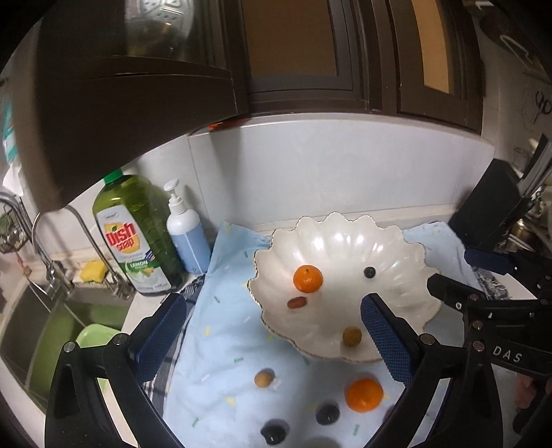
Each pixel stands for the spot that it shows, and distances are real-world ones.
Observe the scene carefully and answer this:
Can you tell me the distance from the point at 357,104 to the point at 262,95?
8.52 inches

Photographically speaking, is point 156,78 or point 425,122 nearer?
point 156,78

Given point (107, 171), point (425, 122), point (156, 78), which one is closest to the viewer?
point (107, 171)

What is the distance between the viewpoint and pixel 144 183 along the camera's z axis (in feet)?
0.922

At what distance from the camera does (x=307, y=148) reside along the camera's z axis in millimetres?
331

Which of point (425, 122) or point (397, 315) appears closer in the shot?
point (397, 315)

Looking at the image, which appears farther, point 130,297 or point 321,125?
point 130,297

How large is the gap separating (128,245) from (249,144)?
0.832ft

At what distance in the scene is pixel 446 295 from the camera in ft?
0.358

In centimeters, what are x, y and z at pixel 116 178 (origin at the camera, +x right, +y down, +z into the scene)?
(-23.8, -8.5, 24.9)

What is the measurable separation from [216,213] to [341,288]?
0.264 metres

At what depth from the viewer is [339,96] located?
15.51 inches

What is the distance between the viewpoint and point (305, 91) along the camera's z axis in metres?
0.391

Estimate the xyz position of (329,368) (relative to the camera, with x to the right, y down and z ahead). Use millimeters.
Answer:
(72, 174, 229)

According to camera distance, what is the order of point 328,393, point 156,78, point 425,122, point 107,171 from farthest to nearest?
point 425,122
point 328,393
point 156,78
point 107,171

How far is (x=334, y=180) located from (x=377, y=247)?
148 mm

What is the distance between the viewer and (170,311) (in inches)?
3.45

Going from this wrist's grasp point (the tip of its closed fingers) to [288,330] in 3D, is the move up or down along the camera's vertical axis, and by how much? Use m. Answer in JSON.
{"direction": "down", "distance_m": 0.089}

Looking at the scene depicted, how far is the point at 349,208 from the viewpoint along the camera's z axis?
1.337 ft

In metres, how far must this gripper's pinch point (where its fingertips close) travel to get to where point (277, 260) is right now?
0.223

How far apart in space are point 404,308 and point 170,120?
366 millimetres

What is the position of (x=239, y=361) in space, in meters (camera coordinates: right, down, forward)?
(-0.046, 0.171, 0.247)

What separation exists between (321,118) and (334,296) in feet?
0.958

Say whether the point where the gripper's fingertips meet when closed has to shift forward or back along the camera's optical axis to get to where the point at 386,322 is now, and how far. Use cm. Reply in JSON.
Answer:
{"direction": "back", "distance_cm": 5.2}

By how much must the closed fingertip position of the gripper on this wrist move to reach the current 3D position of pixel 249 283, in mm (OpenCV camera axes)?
(-32, 30, 145)

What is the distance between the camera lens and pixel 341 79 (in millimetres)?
373

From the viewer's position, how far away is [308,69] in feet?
1.196
